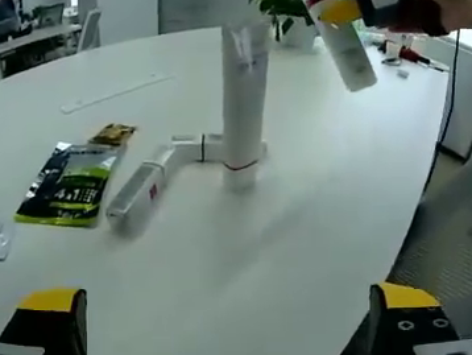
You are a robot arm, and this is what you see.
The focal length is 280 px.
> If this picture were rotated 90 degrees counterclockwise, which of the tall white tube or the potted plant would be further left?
the potted plant
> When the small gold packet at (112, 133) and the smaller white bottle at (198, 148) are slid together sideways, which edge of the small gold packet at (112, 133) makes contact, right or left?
right
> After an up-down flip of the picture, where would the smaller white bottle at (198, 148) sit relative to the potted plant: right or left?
left
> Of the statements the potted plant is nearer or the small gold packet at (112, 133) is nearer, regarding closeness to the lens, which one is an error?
the potted plant is nearer
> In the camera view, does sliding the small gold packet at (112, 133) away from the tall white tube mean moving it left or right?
left
